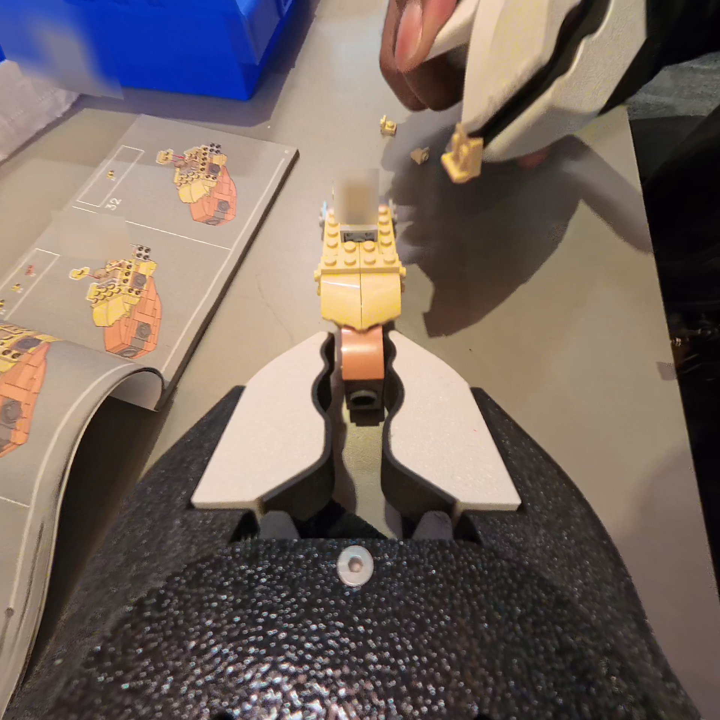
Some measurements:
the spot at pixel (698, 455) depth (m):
0.151
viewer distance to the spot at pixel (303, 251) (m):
0.188
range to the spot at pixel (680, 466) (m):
0.143
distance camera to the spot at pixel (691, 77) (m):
1.467
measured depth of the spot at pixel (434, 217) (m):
0.196
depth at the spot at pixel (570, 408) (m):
0.154
